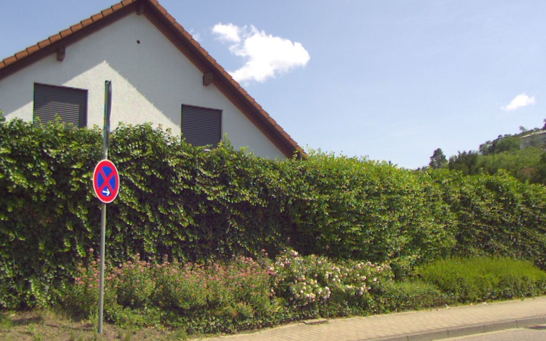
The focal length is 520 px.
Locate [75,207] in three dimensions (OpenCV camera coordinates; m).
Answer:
(-3.16, 0.56, 7.93)

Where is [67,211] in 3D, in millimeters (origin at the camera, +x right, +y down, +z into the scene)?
(-3352, 623, 8062)

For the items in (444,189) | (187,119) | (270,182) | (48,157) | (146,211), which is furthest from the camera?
(187,119)

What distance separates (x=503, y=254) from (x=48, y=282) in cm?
1270

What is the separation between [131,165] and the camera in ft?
28.4

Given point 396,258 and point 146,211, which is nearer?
point 146,211

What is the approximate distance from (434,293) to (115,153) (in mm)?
7196

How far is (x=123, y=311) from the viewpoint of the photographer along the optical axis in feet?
24.2

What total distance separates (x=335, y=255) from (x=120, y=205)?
15.7 ft

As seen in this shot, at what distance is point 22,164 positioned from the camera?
7428mm

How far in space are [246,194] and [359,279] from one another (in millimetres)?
2640

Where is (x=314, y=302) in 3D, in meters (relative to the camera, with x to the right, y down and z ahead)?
(0.72, 2.27, 9.25)

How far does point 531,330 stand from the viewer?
8976mm

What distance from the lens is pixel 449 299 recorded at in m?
11.6

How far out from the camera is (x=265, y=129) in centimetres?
1692

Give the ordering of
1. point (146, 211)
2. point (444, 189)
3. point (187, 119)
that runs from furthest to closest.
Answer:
point (187, 119) → point (444, 189) → point (146, 211)

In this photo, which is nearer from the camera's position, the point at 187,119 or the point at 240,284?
the point at 240,284

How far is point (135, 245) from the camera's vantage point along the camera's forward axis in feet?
28.8

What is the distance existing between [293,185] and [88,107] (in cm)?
651

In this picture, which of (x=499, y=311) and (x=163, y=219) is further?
(x=499, y=311)

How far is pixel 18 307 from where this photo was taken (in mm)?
7403

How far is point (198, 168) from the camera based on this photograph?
31.1 ft

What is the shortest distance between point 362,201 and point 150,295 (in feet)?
17.4
